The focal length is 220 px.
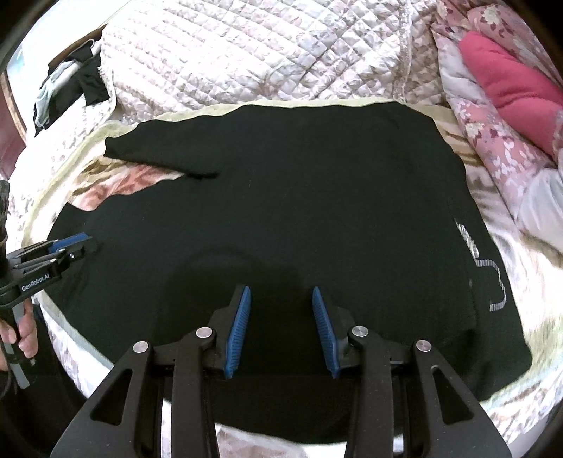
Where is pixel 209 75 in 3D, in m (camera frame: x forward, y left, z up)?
(0.359, 0.155, 0.351)

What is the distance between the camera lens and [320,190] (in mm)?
174

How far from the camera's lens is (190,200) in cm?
19.5

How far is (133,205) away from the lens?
205 mm

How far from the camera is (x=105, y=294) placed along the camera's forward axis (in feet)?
0.450

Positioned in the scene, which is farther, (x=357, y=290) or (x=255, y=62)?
(x=255, y=62)

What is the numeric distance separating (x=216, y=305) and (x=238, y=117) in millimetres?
294

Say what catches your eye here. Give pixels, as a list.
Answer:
- drawstring (503,289)

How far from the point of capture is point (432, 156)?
16.2 centimetres

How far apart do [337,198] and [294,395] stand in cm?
14.0

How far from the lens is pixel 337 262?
0.132m

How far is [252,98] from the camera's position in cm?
39.1

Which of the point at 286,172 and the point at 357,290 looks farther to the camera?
the point at 286,172

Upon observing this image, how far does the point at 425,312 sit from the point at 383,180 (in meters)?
0.112

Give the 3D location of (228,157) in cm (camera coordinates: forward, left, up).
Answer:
(23.2, 6.0, 9.0)

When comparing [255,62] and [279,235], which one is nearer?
[279,235]

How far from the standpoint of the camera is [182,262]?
0.493 feet

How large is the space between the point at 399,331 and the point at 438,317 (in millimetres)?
26
